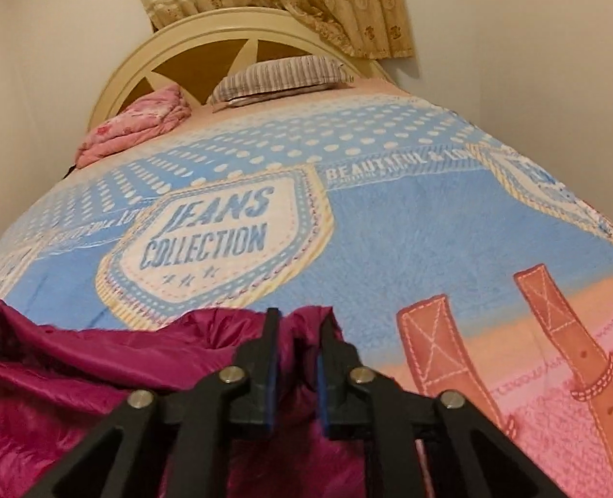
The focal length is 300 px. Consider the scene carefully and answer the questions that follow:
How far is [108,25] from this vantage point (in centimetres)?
104.2

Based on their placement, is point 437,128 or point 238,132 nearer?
point 437,128

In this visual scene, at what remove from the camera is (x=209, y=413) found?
5.7 cm

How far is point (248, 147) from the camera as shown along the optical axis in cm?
62.0

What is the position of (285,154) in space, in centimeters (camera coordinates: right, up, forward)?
(-3.9, 17.9, 54.5)

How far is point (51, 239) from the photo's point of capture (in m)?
0.480

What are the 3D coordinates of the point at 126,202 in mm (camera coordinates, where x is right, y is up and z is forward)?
(-361, 92, 519)

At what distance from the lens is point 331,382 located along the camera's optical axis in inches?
2.90

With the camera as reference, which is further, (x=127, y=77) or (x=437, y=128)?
(x=127, y=77)

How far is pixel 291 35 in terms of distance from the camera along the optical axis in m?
1.202

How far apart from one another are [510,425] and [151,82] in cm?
179.3

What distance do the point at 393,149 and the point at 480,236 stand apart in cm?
26.5

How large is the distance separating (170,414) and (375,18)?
5.424 ft

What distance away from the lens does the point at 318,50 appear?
125.2cm

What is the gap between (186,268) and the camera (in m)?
0.316

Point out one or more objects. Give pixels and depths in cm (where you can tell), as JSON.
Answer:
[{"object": "blanket", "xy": [399, 227], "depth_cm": 30.7}, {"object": "jacket", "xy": [59, 387]}]

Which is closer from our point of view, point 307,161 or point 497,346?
point 497,346

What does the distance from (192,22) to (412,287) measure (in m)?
1.604
